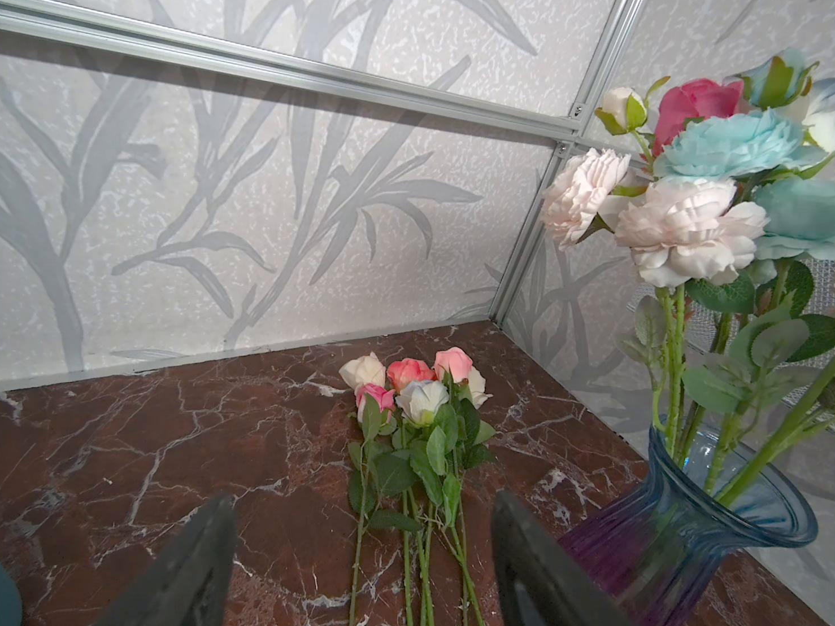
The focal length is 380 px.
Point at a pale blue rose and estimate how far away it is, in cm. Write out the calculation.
Location: (742, 144)
Edge pixels: (734, 115), (741, 174)
Size in the image = sqrt((741 - 734)**2 + (174 - 115)**2) = 59 px
Actual size ~ 3.6 cm
Distance = focal length * actual size / size in the image = 380 * 3.6 / 59 = 23.2 cm
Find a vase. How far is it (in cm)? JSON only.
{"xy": [652, 546], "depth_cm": 30.3}
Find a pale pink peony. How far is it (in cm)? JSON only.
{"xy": [689, 238], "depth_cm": 22.7}
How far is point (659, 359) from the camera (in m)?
0.29
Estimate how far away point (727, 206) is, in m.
0.23
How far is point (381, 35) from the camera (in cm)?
50.0
